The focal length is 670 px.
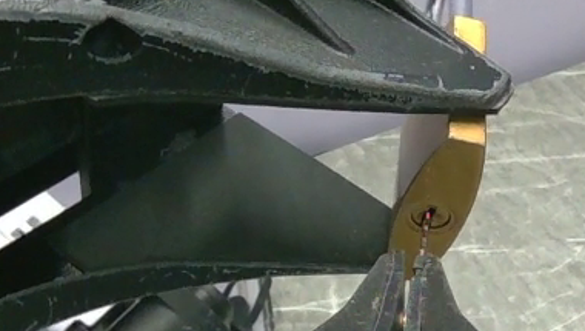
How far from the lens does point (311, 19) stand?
0.143 meters

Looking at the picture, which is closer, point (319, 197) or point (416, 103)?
point (416, 103)

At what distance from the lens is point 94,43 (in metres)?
0.124

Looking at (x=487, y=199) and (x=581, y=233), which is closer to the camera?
(x=581, y=233)

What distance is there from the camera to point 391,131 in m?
0.690

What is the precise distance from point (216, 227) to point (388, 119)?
543 millimetres

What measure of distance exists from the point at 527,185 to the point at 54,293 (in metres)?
0.483

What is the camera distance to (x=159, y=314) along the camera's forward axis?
0.420 m

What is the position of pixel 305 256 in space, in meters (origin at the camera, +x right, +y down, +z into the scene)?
(0.004, 0.024, 0.179)

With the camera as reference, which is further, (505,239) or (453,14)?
(505,239)

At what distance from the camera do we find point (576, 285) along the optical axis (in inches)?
19.05

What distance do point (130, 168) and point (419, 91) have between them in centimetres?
8.8

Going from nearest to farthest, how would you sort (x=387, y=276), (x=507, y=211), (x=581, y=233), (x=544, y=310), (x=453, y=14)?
1. (x=387, y=276)
2. (x=453, y=14)
3. (x=544, y=310)
4. (x=581, y=233)
5. (x=507, y=211)

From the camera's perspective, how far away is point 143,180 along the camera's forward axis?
0.629ft

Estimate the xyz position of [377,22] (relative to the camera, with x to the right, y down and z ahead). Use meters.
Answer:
(0.020, -0.032, 0.151)

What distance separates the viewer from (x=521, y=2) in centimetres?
66.2

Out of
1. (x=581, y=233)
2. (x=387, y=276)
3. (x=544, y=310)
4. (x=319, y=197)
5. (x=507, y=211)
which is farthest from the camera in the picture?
(x=507, y=211)

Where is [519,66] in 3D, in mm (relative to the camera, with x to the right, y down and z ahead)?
(250, -110, 710)

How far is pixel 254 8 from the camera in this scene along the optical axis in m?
0.148

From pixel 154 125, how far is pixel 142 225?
2.8cm

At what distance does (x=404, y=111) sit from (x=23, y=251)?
97 mm

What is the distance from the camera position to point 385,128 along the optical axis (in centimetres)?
70.9
